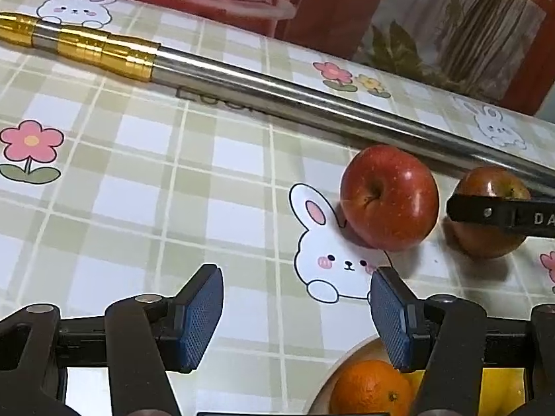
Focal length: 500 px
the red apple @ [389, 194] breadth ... 7 centimetres.
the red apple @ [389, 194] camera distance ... 29 centimetres.
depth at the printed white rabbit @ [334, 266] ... 29 centimetres.
